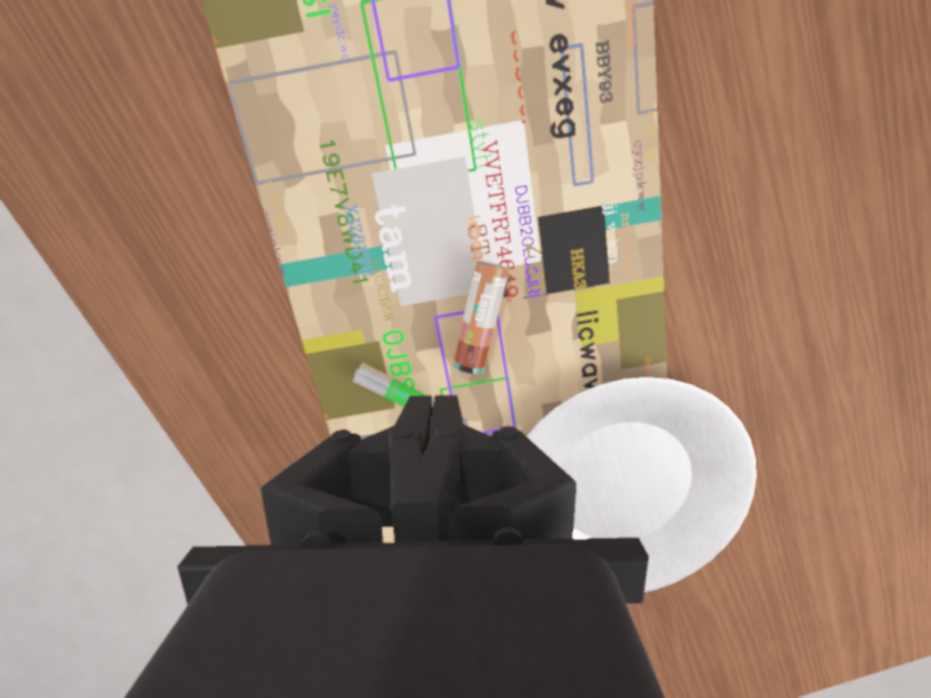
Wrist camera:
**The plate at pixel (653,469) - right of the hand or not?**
Yes.

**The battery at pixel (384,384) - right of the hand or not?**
No.

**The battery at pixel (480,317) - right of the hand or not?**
Yes.

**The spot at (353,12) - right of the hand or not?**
No.

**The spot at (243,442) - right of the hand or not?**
No.

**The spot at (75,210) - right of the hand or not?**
No.

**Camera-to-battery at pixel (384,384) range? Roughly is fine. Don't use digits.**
Twenty-nine centimetres.

